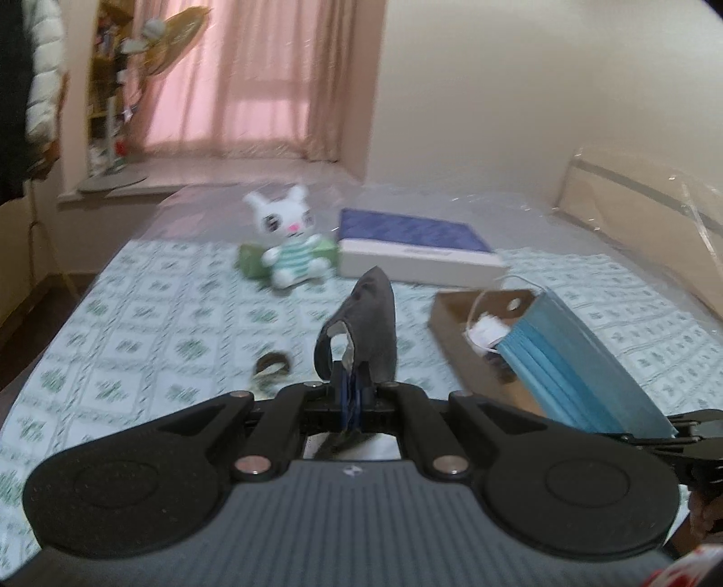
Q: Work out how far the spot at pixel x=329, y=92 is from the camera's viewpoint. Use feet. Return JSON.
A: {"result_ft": 5.9}
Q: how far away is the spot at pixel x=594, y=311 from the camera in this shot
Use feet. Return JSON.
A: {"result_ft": 2.1}
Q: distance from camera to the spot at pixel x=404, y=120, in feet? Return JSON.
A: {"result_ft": 4.4}
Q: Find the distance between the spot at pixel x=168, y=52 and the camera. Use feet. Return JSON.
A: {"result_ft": 3.7}
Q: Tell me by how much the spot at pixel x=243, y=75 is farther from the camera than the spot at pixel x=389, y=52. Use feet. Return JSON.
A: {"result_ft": 1.7}
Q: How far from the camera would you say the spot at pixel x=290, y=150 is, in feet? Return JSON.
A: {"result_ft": 6.5}
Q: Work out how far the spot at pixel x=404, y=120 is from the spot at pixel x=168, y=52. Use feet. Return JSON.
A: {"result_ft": 3.9}
